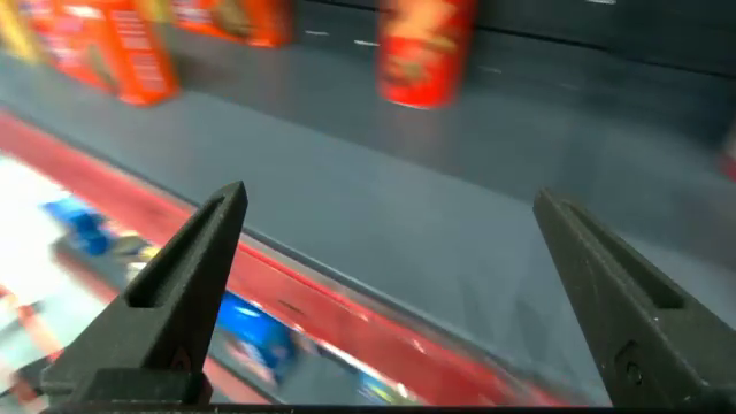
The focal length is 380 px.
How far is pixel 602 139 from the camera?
1.071ft

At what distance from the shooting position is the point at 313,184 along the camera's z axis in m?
0.289

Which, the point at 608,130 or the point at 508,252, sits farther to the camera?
the point at 608,130

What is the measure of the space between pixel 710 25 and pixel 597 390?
30.5 centimetres

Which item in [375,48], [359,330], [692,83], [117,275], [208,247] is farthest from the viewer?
[117,275]

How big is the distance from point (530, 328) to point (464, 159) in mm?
152

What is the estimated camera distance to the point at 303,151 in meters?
0.320

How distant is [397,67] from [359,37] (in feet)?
0.465

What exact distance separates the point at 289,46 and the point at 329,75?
0.330 ft

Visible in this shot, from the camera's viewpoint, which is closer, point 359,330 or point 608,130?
point 359,330

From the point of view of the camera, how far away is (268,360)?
1.765 ft

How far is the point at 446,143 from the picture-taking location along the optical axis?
0.327 meters

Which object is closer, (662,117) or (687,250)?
(687,250)

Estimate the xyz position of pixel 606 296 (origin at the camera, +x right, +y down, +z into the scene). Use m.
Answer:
(0.055, 0.021, 0.086)

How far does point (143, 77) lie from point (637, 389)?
0.425 m

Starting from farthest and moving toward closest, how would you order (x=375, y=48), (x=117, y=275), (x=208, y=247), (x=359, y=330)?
(x=117, y=275), (x=375, y=48), (x=359, y=330), (x=208, y=247)

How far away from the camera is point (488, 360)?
0.192 meters

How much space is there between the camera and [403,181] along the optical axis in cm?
29.1

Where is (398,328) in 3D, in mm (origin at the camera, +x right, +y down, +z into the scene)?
(18, 69, 211)

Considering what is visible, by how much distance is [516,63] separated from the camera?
37.9cm

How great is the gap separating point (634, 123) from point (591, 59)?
71mm

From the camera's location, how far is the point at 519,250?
0.781 feet

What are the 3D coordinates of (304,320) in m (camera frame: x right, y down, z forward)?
(-0.040, 0.074, 0.243)
